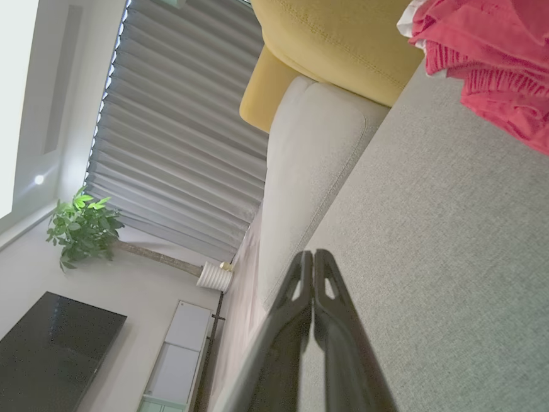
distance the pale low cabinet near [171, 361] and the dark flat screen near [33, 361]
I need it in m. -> 1.00
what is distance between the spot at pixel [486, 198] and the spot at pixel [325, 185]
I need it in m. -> 0.47
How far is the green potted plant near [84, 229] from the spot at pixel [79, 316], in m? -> 0.98
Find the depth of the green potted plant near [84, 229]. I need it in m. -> 3.47
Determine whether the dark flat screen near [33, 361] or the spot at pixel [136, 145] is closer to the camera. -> dark flat screen near [33, 361]
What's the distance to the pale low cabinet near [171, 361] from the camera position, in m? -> 2.52
